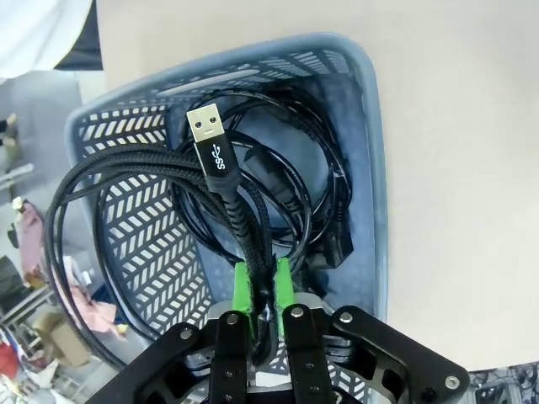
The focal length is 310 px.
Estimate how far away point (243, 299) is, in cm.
11.9
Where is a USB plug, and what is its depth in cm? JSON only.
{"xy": [214, 147], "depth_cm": 11.1}
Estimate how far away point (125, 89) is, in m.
0.17
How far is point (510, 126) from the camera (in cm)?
20.2
